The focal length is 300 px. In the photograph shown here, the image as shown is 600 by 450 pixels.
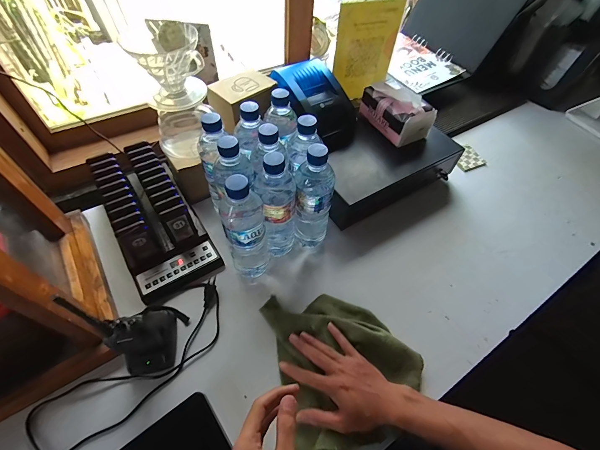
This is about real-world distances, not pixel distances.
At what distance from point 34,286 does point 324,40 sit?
2.765 feet

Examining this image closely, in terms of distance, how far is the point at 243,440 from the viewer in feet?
0.988

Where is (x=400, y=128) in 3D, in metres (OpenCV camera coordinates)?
(0.206, -0.197, 0.605)

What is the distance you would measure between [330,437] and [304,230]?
319 millimetres

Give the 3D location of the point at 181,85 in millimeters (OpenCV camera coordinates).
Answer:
(-203, -238, 504)

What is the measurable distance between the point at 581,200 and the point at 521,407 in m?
1.305

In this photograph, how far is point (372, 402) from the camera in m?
0.394

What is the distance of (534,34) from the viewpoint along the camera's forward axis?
2.783 ft

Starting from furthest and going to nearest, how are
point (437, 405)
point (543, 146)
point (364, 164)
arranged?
point (543, 146) → point (364, 164) → point (437, 405)

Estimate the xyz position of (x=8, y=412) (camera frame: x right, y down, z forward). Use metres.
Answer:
(-0.409, 0.262, 0.413)

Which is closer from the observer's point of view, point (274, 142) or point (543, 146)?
point (274, 142)

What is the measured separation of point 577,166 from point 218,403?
40.10 inches

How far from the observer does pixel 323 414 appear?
41.1 cm

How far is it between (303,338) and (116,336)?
0.865ft

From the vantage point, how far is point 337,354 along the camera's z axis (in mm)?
458

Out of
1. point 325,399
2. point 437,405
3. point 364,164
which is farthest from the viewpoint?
point 364,164

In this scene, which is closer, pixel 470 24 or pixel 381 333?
pixel 381 333

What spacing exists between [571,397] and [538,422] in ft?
0.639

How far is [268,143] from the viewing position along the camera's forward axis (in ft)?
1.498

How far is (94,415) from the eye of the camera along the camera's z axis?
41.5 centimetres

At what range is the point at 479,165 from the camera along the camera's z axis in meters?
0.760

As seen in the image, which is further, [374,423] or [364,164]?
[364,164]

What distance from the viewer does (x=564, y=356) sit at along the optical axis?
1462mm
